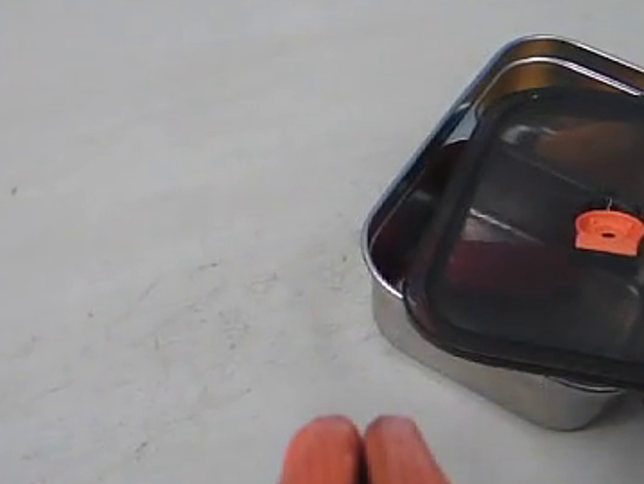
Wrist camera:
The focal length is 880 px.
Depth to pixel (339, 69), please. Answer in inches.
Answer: approx. 23.1 in
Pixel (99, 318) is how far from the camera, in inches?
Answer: approx. 17.9 in
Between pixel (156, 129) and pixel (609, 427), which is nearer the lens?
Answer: pixel (609, 427)
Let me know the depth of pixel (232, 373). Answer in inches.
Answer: approx. 17.2 in
